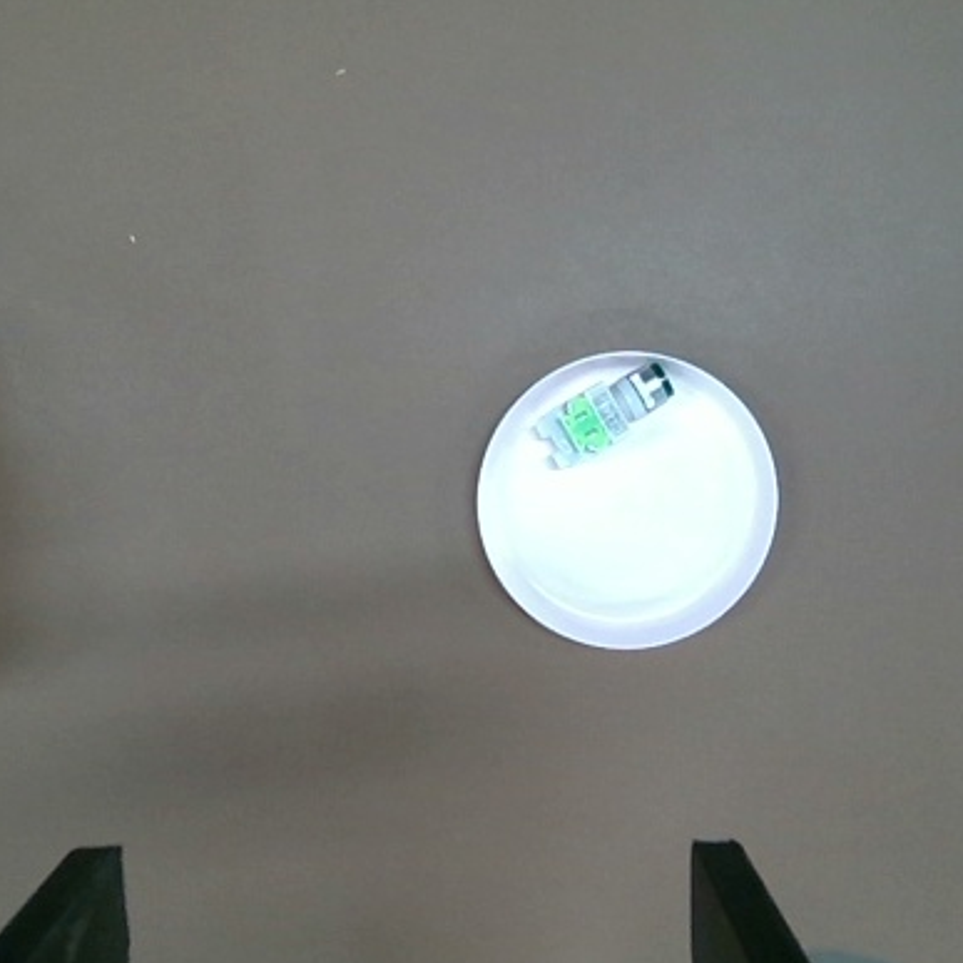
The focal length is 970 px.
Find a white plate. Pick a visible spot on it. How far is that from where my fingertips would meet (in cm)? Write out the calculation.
Where the fingertips would meet: pixel (407, 862), depth ~ 16.4 cm
White plate: pixel (633, 546), depth ~ 61.1 cm
Ahead = object depth - fingertip depth = 61.1 - 16.4 = 44.7 cm
Right of the fingertips ~ 11.4 cm
Down from the fingertips ~ -3.8 cm
Distance = sqrt(ahead**2 + right**2 + down**2) = sqrt(44.7**2 + 11.4**2 + (-3.8)**2) = 46.3 cm
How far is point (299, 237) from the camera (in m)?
0.605
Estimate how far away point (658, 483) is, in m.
0.606
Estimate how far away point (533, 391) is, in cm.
58.9
